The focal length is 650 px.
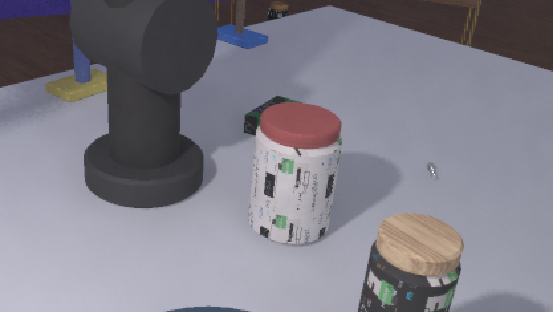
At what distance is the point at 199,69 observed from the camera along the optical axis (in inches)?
26.60

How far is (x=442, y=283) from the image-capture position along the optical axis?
432 millimetres

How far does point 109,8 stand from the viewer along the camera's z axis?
62.9 cm

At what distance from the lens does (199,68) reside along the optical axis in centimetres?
67.5

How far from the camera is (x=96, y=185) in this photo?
2.286ft

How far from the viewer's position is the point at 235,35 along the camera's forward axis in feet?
3.973

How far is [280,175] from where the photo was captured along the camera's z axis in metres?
0.625

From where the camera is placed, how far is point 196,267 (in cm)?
61.7

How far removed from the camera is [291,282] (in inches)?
24.12
